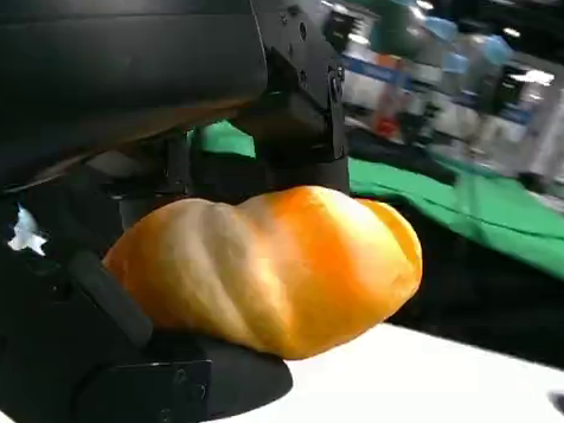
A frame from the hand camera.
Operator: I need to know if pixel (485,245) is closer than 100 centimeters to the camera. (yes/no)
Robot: yes
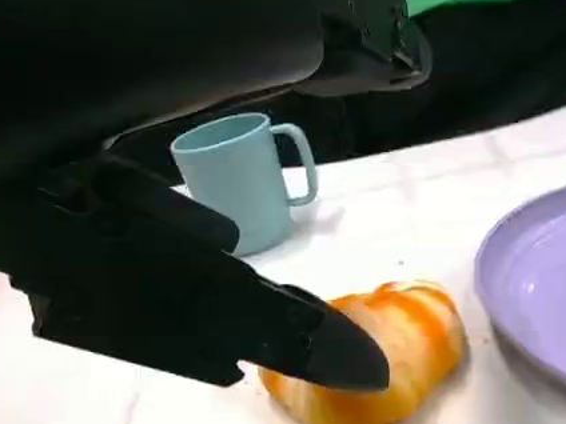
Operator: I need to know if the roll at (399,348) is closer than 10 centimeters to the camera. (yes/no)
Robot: no
